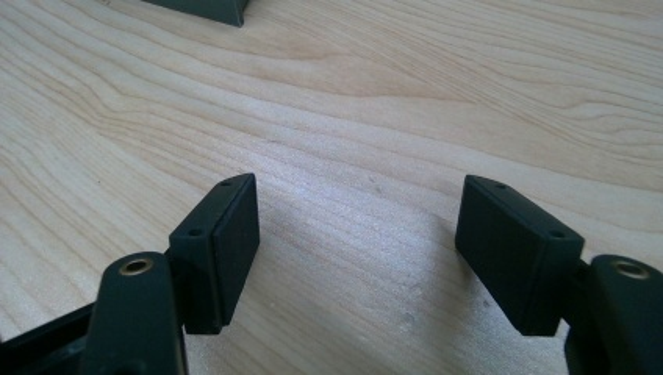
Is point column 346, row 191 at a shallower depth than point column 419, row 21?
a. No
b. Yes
b.

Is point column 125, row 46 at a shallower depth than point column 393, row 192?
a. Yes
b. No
b.

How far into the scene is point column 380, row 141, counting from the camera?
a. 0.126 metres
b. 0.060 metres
a.

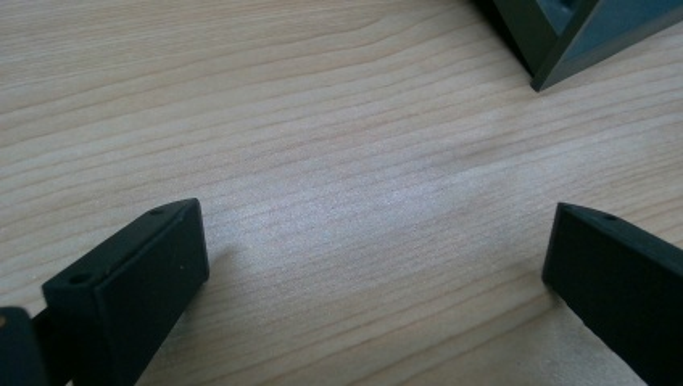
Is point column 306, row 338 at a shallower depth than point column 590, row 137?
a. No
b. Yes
b.

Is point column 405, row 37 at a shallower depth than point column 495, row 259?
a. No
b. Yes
a.

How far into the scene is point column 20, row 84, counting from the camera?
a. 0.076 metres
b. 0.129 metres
b.

